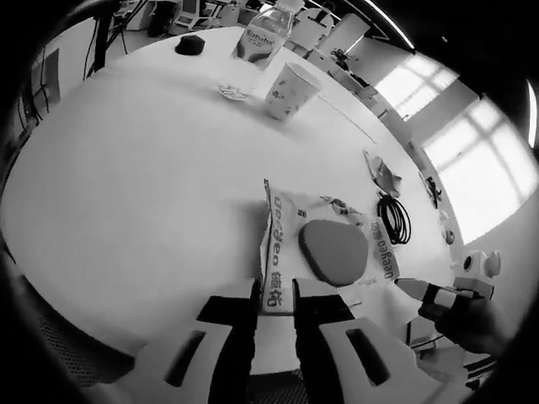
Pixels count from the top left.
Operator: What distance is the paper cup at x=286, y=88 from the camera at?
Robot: 0.208 metres
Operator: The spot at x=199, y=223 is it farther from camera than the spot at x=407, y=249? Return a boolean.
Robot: false
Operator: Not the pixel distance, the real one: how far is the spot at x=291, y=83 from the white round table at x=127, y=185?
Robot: 0.222 metres
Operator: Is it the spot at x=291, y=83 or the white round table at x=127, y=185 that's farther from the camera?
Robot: the spot at x=291, y=83
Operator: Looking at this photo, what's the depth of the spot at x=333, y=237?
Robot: 0.179 metres
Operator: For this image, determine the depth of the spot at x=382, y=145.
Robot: 0.619 metres
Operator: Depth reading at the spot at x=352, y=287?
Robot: 0.174 metres
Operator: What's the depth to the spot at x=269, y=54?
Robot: 0.166 metres
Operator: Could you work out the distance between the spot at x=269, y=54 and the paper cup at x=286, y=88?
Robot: 0.056 metres
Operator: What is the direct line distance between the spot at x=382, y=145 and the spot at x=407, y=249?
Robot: 0.475 metres
